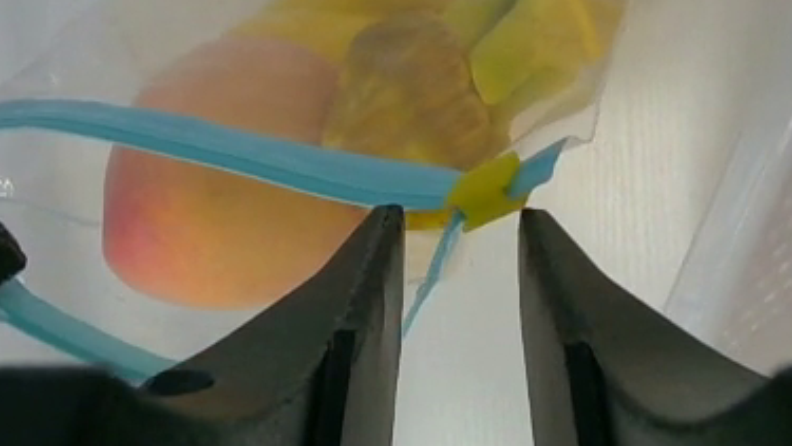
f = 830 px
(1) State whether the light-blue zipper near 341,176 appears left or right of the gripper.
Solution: left
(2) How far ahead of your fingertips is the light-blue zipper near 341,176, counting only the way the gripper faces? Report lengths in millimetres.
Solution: 25
